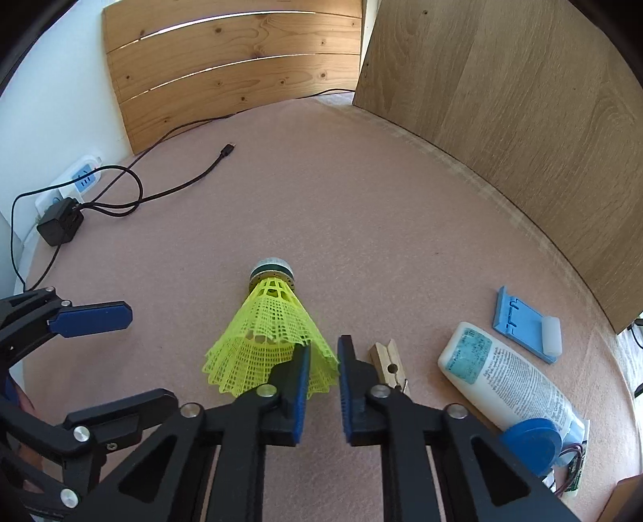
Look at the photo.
The distance from the camera to the yellow shuttlecock @ <273, 334> is 0.100 m.
In this image, the depth of the spot at <297, 479> is roughly 0.089 m.
The distance from the camera to the spot at <177, 328> is 0.136 m.
In this photo, of the spot at <123, 273> and the spot at <486, 395>, the more distant one is the spot at <123, 273>.
The scene depth at the spot at <211, 311> is 0.144 m.
The distance between the camera and the spot at <394, 401> comes out to 0.068 m.
